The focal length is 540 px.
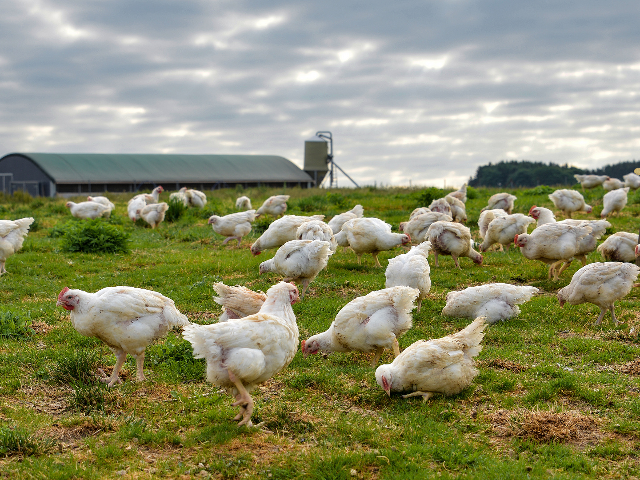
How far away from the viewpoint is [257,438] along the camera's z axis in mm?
4377

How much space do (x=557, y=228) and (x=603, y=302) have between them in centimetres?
246

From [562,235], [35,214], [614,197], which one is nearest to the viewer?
[562,235]

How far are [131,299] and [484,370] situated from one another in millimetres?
3677

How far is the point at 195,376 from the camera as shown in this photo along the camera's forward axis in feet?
18.7

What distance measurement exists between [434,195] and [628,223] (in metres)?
6.49

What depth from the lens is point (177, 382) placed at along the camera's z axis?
5.56 meters

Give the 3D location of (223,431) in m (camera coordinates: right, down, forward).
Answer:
(-0.78, 1.55, 4.44)

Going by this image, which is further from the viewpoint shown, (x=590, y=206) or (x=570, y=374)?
(x=590, y=206)

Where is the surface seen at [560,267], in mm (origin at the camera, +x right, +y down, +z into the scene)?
(4758, 541, 10531)

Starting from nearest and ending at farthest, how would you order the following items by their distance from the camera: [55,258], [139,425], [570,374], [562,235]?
[139,425] < [570,374] < [562,235] < [55,258]

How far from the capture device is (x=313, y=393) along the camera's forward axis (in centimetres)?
527

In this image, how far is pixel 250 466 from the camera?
155 inches

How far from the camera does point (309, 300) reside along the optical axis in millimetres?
8604

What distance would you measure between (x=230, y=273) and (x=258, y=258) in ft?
4.15

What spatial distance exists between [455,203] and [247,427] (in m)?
11.9

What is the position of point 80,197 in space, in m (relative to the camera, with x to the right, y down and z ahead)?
(-13.40, -2.40, 31.14)

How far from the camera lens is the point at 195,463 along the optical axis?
13.3 ft

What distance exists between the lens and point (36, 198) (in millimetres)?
26963

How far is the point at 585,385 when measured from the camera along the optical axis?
5208mm

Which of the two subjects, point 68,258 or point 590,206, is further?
point 590,206

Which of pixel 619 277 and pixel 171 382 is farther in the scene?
pixel 619 277

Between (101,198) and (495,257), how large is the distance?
565 inches
